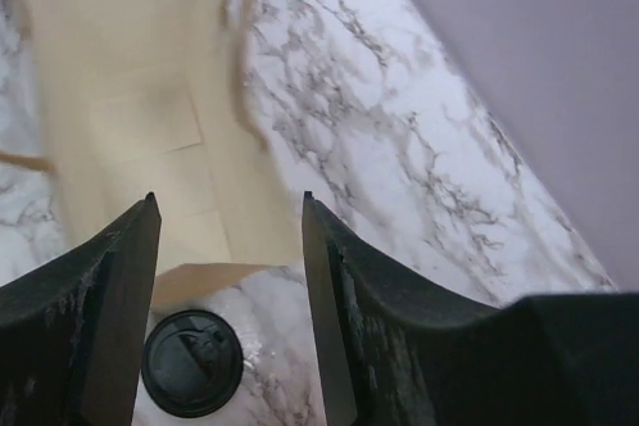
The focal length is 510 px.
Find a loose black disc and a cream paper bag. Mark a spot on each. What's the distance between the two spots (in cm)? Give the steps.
Loose black disc: pixel (191, 362), depth ≈ 46.0 cm
Cream paper bag: pixel (137, 78), depth ≈ 48.2 cm
Offset in the image plane ≈ 26.8 cm
Depth offset = 48.2 - 46.0 = 2.2 cm
Distance = sqrt(offset in the image plane^2 + depth offset^2) = sqrt(26.8^2 + 2.2^2) = 26.9 cm
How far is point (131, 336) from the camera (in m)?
0.112
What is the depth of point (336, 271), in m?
0.093
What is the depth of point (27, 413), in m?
0.064
